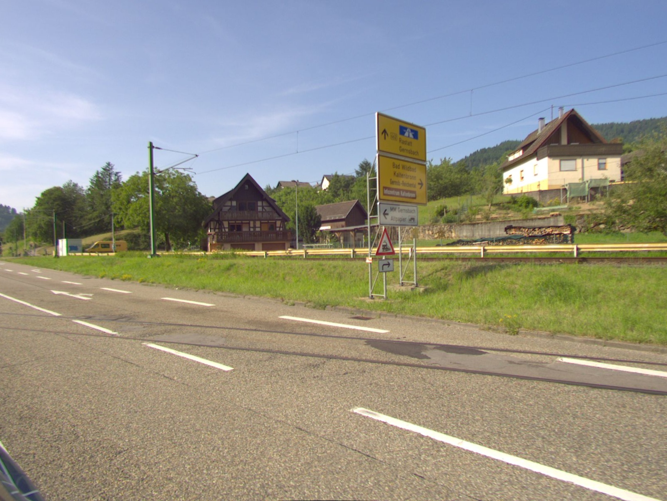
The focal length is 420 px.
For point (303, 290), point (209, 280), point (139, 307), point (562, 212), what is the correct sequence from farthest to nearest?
point (562, 212) → point (209, 280) → point (303, 290) → point (139, 307)

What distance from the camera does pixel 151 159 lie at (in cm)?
2646

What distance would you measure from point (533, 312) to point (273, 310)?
6.11 m

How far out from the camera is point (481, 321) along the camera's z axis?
26.9 ft

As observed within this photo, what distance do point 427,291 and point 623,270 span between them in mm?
4786

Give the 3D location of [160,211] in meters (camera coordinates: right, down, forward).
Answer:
(-23.56, -5.22, 56.01)

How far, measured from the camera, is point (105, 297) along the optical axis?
47.1 ft

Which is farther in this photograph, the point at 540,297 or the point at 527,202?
the point at 527,202

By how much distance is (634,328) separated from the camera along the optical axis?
6.92 m

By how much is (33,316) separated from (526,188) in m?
57.8

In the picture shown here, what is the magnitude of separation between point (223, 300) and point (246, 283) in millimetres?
2701

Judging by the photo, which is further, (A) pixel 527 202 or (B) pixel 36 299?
(A) pixel 527 202

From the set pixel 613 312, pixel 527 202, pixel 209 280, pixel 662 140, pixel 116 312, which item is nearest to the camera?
pixel 613 312

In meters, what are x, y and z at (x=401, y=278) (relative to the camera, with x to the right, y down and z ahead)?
(2.10, 0.84, 12.96)

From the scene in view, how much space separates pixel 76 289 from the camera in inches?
695

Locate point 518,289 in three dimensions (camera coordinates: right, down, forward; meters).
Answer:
(4.46, 0.93, 10.13)

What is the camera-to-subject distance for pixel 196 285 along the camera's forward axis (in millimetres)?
16194

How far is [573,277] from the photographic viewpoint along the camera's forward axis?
9834mm

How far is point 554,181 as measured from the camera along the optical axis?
5074 centimetres

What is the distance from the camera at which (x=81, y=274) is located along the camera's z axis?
26.9 metres

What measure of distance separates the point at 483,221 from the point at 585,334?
3713cm

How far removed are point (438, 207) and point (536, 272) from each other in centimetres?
3789

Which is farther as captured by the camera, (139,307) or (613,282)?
(139,307)
